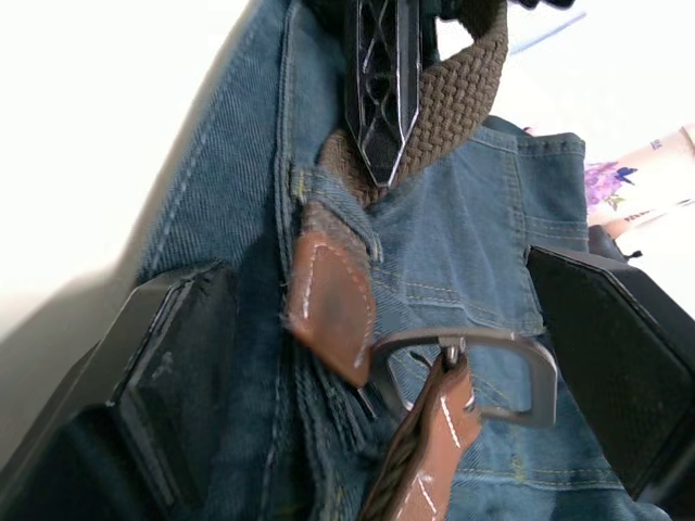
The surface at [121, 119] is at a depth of 110 mm.
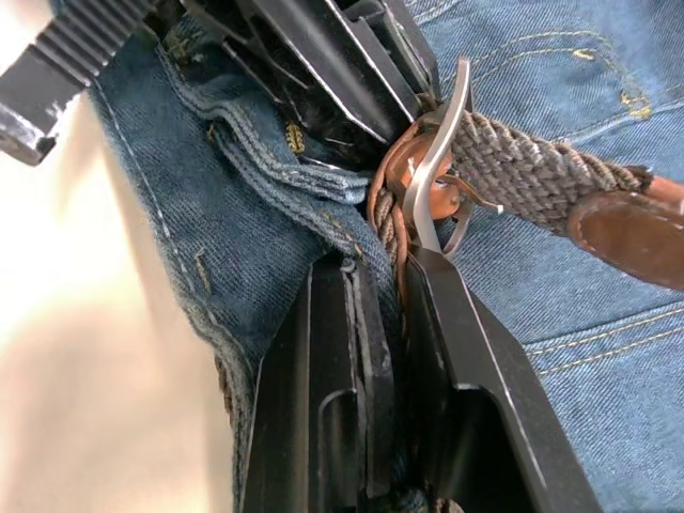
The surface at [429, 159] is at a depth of 87 mm.
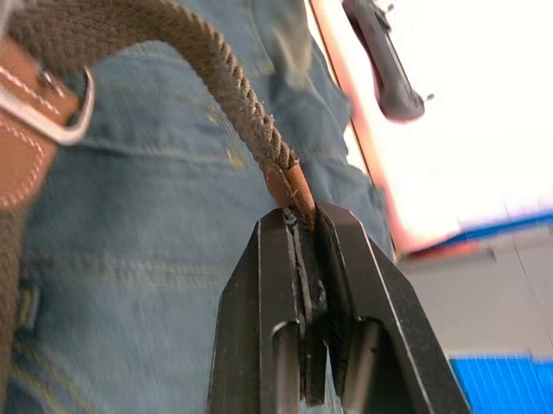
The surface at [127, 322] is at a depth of 160 mm.
